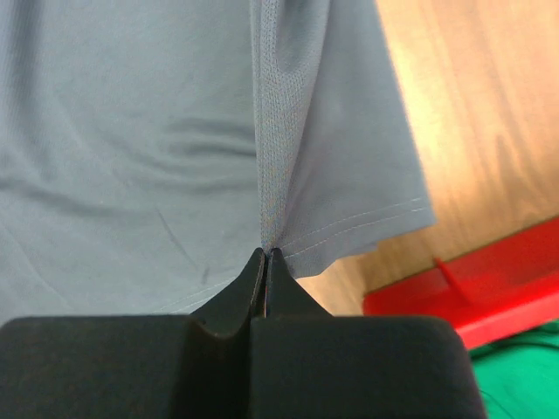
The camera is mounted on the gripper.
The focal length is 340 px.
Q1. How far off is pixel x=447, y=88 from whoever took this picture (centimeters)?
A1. ~19 centimeters

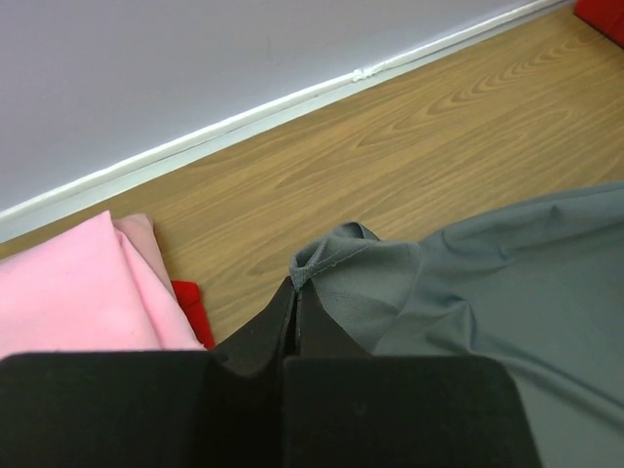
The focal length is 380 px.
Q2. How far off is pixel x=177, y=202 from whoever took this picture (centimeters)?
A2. ~37 centimeters

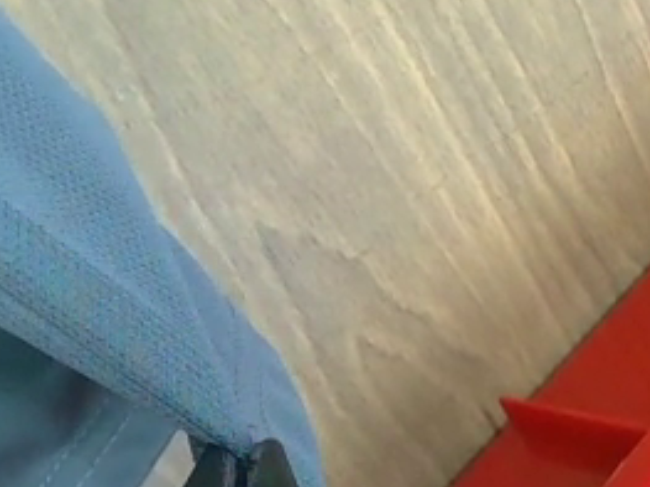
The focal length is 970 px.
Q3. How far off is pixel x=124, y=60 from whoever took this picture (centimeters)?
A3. ~22 centimeters

